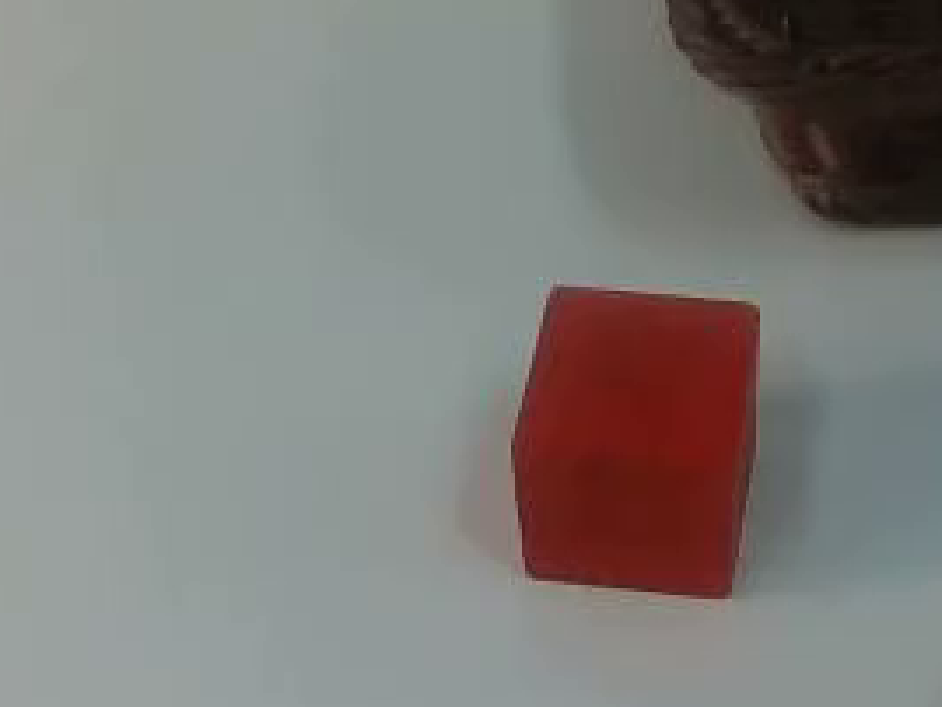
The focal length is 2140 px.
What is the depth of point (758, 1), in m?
0.571
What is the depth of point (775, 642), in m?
0.480
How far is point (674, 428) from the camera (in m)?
0.458
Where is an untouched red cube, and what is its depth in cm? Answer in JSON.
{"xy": [635, 439], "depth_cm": 45.7}
